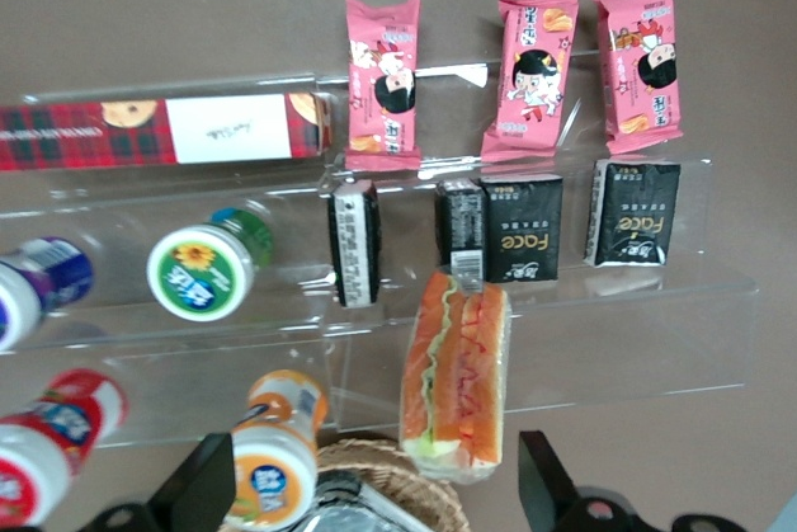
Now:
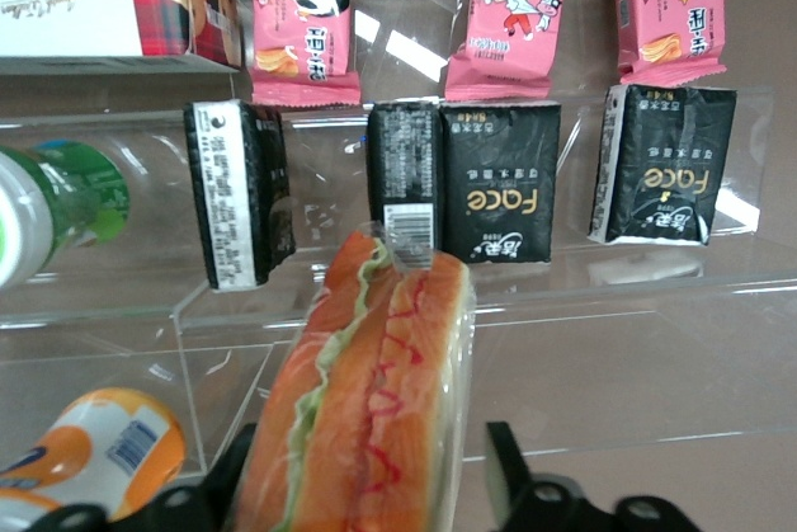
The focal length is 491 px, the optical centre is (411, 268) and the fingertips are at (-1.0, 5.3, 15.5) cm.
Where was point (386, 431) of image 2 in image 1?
[471, 387]
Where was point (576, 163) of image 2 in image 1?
[575, 199]
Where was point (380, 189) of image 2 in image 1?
[448, 242]
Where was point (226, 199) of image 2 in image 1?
[353, 251]
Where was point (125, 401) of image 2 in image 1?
[294, 378]
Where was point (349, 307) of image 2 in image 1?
[440, 320]
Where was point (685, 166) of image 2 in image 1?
[647, 215]
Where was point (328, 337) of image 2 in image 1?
[431, 338]
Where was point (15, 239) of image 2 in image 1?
[242, 283]
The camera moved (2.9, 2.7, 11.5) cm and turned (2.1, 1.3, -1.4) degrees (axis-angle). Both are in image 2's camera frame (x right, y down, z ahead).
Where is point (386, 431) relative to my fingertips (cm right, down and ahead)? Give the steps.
Match in image 1: (471, 387)
Lens distortion: small
Without the rotation = (471, 387) rotated by (-2.1, -1.3, 1.4) degrees = (457, 407)
Shift in x = 457 - 386 = 71 px
Pixels from centre = 457 - 411 = 46 px
Depth = (focal length * move right - pixels from centre * move ahead) / shift = (491 * 2.9 - 46 * 11.5) / 71 = (1423.9 - 529) / 71 = 894.9 / 71 = 12.6 cm
Right of the camera = (x - centre x) * depth / focal length = (386 - 411) * 12.6 / 491 = -0.6 cm
Down from the camera = (y - centre y) * depth / focal length = (431 - 268) * 12.6 / 491 = 4.2 cm
Offset = (right, down, depth) - fingertips = (-0.6, 4.2, 12.6) - (-1.0, 5.3, 15.5) = (0.4, -1.1, -2.9) cm
Between the fingers? maybe
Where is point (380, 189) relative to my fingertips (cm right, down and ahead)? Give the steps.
Match in image 1: (448, 242)
Lens distortion: small
Without the rotation = (448, 242) rotated by (-2.1, -1.3, 1.4) degrees = (437, 261)
Shift in y = 261 - 189 = 72 px
Pixels from centre = 261 - 268 = -7 px
Depth = (focal length * move down - pixels from centre * move ahead) / shift = (491 * 2.7 - (-7) * 11.5) / 72 = (1325.7 - (-80.5)) / 72 = 1406.2 / 72 = 19.5 cm
Right of the camera = (x - centre x) * depth / focal length = (380 - 411) * 19.5 / 491 = -1.2 cm
Down from the camera = (y - centre y) * depth / focal length = (189 - 268) * 19.5 / 491 = -3.1 cm
Offset = (right, down, depth) - fingertips = (-1.2, -3.1, 19.5) - (-1.0, 5.3, 15.5) = (-0.2, -8.4, 4.0) cm
Between the fingers? no
